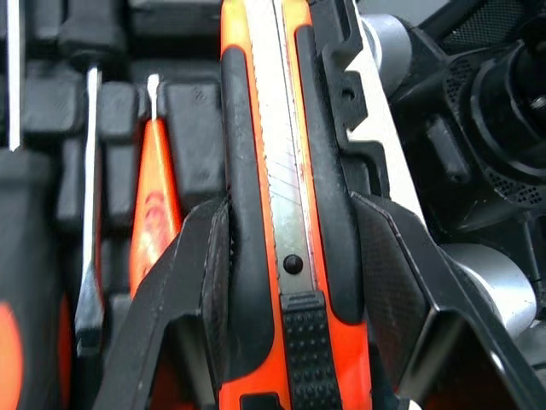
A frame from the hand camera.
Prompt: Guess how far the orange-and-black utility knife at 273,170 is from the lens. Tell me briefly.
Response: Roughly 9.4 cm from the viewpoint.

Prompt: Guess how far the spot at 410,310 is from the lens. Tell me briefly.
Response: Roughly 6.1 cm from the viewpoint.

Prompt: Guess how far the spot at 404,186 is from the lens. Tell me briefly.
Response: Roughly 14.3 cm from the viewpoint.

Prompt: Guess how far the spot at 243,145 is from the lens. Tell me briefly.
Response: Roughly 9.6 cm from the viewpoint.

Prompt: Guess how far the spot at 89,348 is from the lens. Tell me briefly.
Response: Roughly 8.9 cm from the viewpoint.

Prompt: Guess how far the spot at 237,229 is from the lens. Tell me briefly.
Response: Roughly 8.9 cm from the viewpoint.

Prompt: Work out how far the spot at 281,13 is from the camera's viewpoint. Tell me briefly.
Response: I'd say 10.8 cm.

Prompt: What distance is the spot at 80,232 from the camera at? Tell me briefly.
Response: Somewhere near 9.7 cm.

